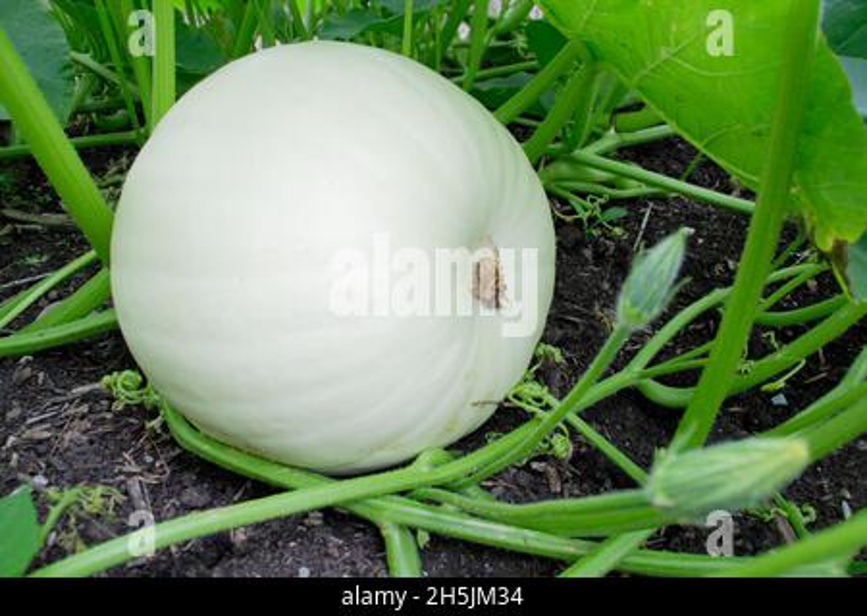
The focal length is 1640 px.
Input: Report the point-to-point distance between the curled tendril at (131, 389) and the large white gourd at (286, 239). (in cm) Leave out the unit.
Output: 19.4
Input: How far away does the large white gourd at (286, 239) sit from the point where this was shot in cm? Leave out the unit.
Output: 95.0
Input: From the camera's point of view, is the curled tendril at (131, 389) more than 50 cm away? Reply YES or NO.
Output: YES
Input: depth from camera for the surface at (64, 530)
(in cm) Leave out the unit.
Output: 96.7
Input: The surface at (64, 530) and the surface at (2, 412): distance in cm? Leave out the unit.
Output: 13.3
